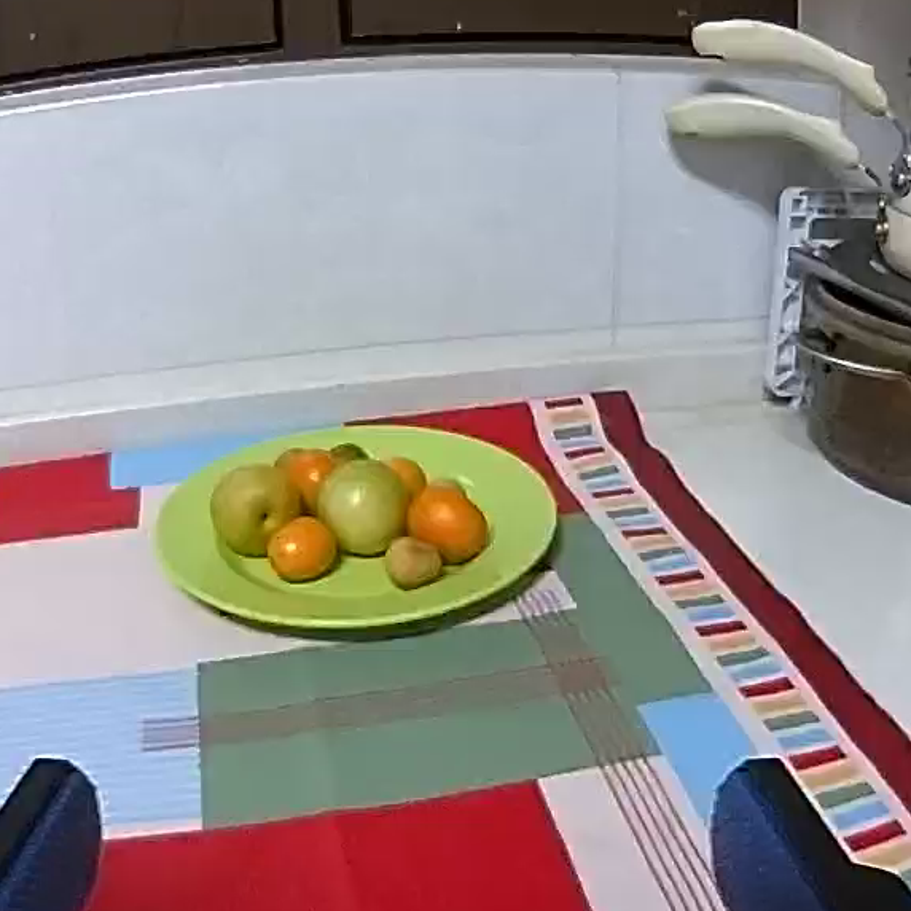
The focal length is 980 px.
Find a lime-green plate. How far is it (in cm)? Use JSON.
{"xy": [352, 599], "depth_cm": 48.4}
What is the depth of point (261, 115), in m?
0.579
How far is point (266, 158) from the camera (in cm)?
59.2
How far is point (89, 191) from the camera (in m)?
0.579
